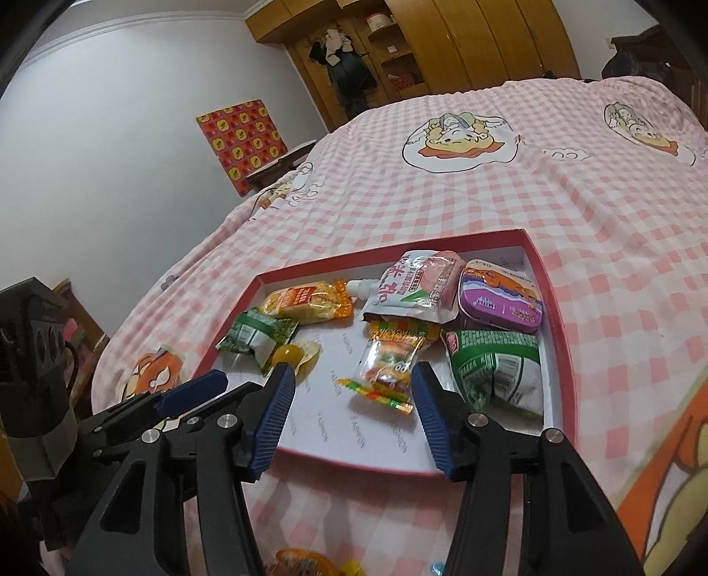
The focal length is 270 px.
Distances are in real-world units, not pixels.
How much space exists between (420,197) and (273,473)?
1.210ft

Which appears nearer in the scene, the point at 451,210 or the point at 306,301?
the point at 306,301

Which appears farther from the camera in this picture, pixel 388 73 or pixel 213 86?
pixel 388 73

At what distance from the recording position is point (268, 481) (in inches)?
5.89

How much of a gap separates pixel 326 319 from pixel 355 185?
319mm

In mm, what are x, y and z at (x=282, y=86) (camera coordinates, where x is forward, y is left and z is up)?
(2261, 796, 2331)

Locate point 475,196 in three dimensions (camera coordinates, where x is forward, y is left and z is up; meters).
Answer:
(0.311, -0.156, 0.132)

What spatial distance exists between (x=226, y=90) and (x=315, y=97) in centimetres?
142.8

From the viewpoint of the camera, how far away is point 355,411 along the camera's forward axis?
0.537ft

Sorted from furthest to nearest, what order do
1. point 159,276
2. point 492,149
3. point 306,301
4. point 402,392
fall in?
point 159,276
point 492,149
point 306,301
point 402,392

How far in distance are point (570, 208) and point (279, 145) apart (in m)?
2.633

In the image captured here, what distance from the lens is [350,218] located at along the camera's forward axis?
375 millimetres

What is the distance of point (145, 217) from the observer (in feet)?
4.007

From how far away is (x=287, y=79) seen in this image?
231.7 centimetres

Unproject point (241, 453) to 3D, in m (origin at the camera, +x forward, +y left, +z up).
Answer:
(0.065, 0.033, -0.045)

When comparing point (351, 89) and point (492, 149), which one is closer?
point (492, 149)

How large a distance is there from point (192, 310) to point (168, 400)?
0.263 m

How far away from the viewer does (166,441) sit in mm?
61

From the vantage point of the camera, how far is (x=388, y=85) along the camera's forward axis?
229.7 cm

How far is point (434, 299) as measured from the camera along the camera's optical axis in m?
0.163

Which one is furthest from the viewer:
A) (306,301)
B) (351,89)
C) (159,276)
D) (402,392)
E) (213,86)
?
(351,89)

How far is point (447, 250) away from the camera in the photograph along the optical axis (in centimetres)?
20.7

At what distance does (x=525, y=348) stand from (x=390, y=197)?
0.340 metres
